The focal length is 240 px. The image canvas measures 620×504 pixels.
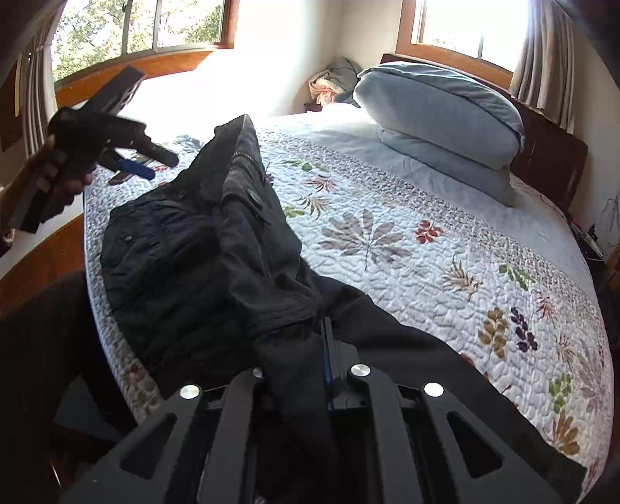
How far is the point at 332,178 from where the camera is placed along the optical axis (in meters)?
0.589

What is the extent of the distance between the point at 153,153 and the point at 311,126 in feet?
3.111

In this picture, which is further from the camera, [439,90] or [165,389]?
[439,90]

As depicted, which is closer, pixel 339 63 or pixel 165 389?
pixel 165 389

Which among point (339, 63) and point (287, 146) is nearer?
point (287, 146)

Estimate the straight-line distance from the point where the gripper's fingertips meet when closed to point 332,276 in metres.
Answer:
0.199

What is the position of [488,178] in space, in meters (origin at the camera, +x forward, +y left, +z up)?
(0.649, -0.656, 0.312)

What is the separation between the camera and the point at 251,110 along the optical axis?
147.3 cm

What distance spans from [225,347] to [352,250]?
24.8 cm

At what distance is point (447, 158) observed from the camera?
72.2 cm

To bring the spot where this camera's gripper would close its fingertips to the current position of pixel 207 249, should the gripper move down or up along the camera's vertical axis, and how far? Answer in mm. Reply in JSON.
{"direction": "up", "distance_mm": 55}

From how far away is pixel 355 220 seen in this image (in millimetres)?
458

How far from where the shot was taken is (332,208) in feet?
1.573

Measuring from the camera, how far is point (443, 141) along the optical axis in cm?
69.1

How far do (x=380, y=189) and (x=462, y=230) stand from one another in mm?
237

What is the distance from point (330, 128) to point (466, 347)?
1045 mm

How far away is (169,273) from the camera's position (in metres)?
0.263

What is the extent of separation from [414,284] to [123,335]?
40.7cm

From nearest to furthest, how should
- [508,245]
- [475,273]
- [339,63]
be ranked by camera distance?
[475,273] → [508,245] → [339,63]

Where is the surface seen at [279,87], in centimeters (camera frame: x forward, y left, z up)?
(149.7, 23.4, 140.1)

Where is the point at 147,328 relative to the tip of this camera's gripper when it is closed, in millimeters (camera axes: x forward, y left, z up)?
(82, 181, -35)

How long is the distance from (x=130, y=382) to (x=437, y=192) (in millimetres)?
818

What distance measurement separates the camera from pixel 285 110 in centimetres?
169.5

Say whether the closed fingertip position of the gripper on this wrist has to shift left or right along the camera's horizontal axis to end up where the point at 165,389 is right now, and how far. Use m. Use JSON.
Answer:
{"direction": "left", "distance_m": 0.140}

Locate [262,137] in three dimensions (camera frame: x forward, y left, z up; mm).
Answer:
(776, 173, 468)

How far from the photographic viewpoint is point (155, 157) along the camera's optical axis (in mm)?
192

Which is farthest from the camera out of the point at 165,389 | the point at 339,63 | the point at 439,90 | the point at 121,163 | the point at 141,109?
the point at 339,63
